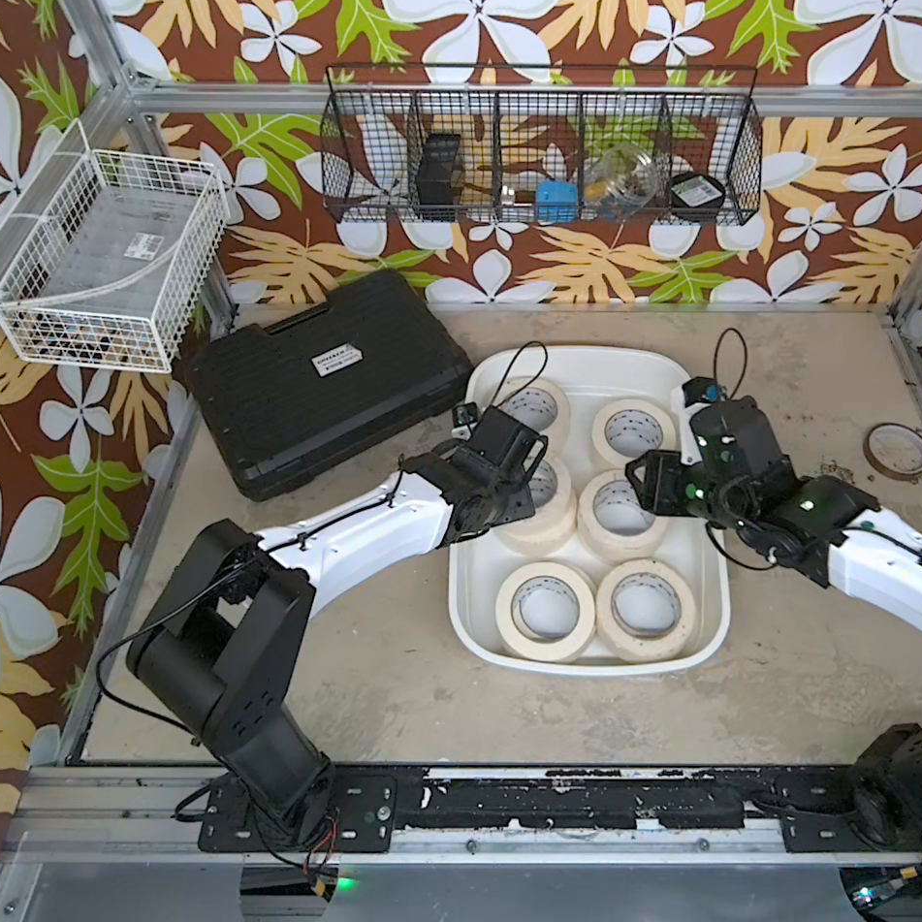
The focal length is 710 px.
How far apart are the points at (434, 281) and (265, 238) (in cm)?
28.6
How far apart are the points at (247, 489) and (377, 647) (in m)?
0.28
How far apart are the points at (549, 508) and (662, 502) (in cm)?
21.6
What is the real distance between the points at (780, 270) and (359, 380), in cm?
73.0
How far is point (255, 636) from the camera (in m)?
0.45
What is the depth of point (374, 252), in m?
1.19
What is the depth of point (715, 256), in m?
1.20
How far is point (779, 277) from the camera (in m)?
1.23
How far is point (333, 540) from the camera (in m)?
0.53
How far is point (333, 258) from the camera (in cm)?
119.5
